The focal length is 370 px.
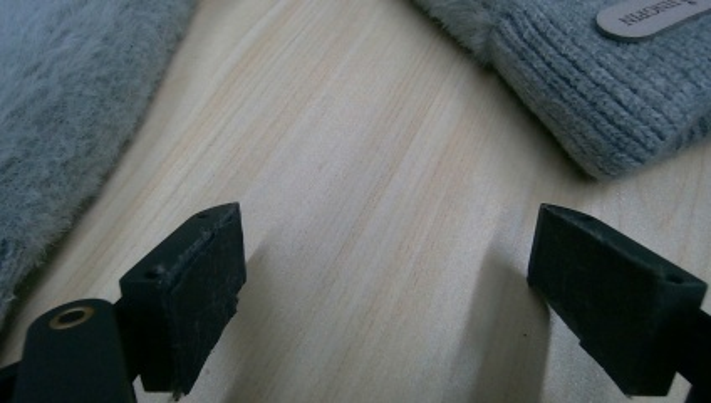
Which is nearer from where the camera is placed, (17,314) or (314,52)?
(17,314)

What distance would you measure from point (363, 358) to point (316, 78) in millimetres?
103

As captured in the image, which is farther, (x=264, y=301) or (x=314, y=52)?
(x=314, y=52)

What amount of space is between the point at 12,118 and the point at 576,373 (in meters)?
0.172

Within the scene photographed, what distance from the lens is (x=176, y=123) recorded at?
0.131 m

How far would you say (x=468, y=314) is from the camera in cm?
10.3

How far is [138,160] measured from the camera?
124 mm

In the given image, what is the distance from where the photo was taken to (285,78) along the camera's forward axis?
14.3 cm

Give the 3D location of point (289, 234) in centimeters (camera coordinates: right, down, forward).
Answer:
(-2.1, 1.0, 11.3)

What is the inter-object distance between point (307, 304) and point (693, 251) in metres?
0.120

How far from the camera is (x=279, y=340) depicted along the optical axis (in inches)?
3.89

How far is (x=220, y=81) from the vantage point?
0.141 meters

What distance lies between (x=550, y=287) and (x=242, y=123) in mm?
110

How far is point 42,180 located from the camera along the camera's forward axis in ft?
0.351

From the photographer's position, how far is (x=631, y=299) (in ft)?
0.214

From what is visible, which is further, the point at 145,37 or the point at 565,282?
the point at 145,37

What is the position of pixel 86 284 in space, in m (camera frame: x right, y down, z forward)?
(-0.078, 0.024, 0.104)
